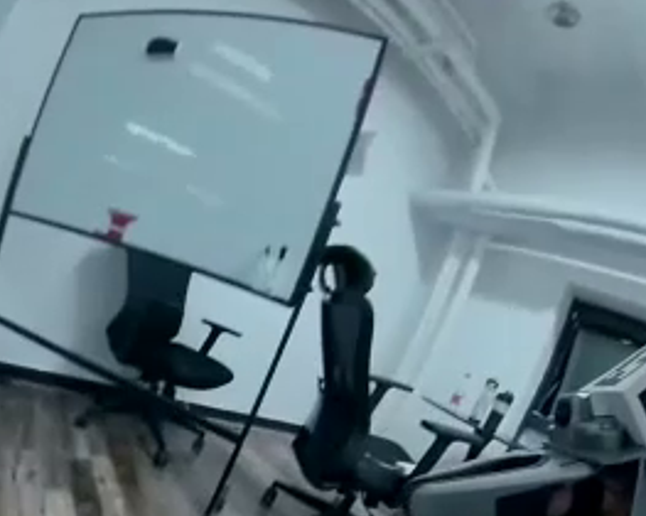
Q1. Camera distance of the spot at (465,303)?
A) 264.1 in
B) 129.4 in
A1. B

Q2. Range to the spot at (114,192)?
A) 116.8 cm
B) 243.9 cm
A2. A

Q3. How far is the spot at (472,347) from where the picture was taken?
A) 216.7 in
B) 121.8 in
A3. B

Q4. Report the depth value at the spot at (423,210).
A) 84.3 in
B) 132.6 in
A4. B

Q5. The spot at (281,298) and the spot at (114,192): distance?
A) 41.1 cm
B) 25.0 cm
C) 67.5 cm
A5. C

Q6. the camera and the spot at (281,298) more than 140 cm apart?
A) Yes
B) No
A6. B

